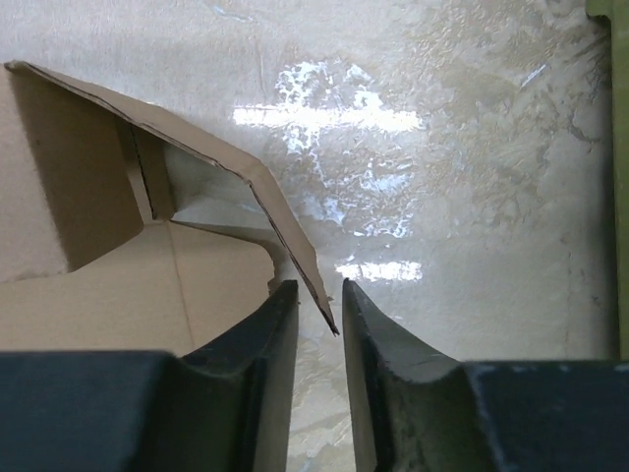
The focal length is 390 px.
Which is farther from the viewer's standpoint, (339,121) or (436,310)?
(436,310)

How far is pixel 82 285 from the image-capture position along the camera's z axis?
0.600 feet

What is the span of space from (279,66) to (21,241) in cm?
12.5

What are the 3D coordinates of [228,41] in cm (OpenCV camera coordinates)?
(-4.1, -8.8, 16.8)

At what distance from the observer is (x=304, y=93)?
176mm

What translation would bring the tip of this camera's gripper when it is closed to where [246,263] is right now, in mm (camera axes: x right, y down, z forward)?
(-36, -8, 40)

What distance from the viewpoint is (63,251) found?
93mm

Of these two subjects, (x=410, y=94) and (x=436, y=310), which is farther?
(x=436, y=310)

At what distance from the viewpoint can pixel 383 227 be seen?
193mm

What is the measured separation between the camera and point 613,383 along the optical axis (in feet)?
0.10

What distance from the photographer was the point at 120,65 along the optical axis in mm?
165

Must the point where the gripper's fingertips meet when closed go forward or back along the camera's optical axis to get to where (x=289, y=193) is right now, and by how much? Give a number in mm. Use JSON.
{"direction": "forward", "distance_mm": 35}

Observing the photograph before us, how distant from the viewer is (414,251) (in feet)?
0.65

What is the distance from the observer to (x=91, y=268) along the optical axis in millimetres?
182

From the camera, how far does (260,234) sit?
0.19 m

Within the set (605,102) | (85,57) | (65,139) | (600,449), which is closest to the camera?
(600,449)

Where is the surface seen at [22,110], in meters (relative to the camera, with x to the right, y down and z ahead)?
(-0.066, -0.029, 0.084)

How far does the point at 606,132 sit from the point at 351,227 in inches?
5.51

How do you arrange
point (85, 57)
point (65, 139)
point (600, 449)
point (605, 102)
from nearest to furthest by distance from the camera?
point (600, 449)
point (65, 139)
point (85, 57)
point (605, 102)

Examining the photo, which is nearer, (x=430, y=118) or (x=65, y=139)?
(x=65, y=139)

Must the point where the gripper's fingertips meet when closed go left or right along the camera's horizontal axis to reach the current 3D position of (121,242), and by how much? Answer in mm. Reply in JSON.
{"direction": "left", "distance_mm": 61}

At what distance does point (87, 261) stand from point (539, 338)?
8.80 inches

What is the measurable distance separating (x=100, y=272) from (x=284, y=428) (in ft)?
0.41

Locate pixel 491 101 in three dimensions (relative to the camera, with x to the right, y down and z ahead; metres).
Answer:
(0.082, -0.068, 0.186)

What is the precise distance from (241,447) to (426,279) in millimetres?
154

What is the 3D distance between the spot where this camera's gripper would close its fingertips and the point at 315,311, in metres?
0.05

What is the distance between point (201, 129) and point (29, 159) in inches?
3.75
